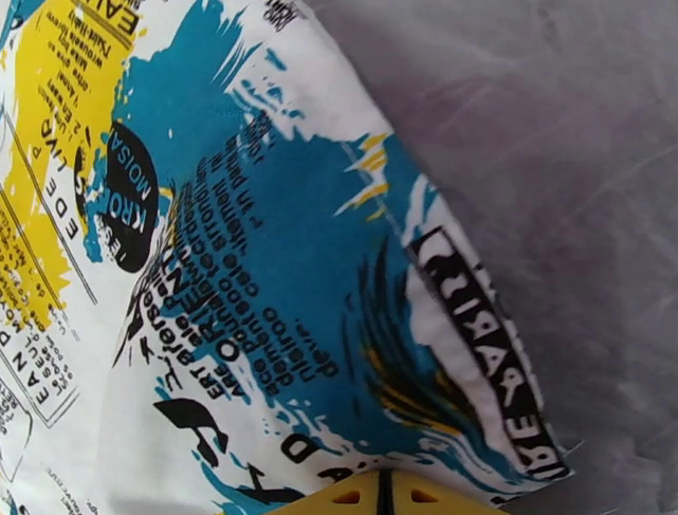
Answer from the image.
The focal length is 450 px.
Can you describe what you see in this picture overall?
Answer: A piece of white fabric printed with blue and yellow paint-like splashes and black lettering covers the left and middle of the view. It lies on a plain grey surface that shows on the right. Part of a yellow gripper is visible at the bottom edge.
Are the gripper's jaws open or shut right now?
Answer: They look closed or nearly closed, with only a narrow dark gap between them.
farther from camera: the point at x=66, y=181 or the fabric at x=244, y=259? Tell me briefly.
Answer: The point at x=66, y=181, I'd say.
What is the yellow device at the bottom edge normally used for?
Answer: Gripping and picking things up
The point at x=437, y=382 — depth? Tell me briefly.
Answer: Looks like 0.079 m.
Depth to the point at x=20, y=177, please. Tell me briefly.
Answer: Close to 0.128 m.
